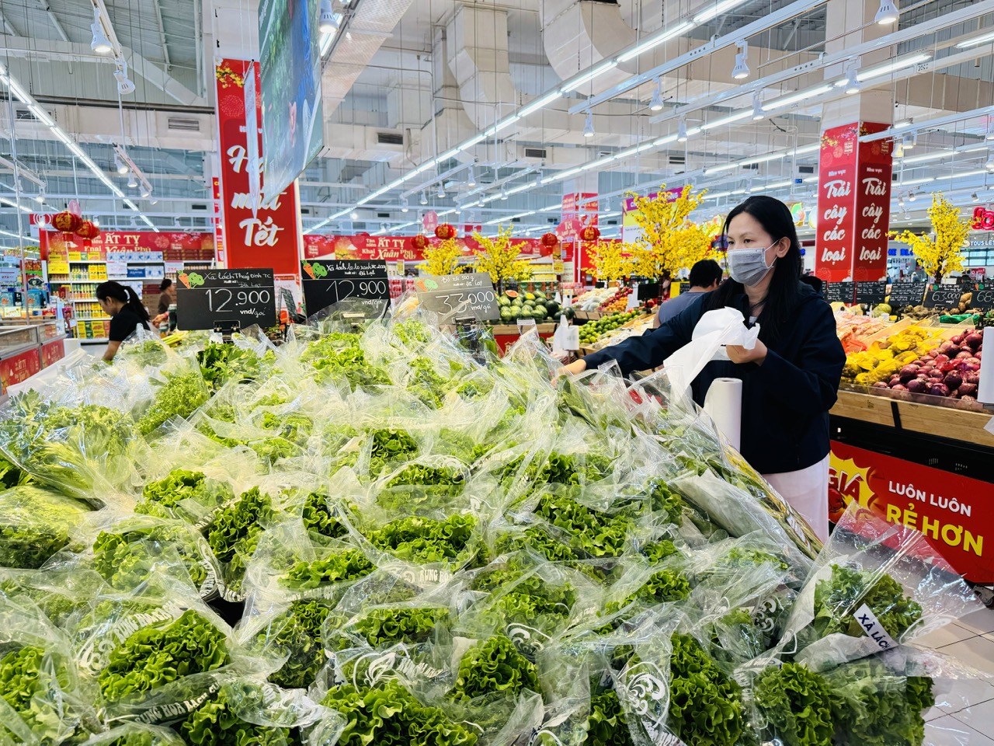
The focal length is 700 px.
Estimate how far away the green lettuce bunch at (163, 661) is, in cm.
85.4
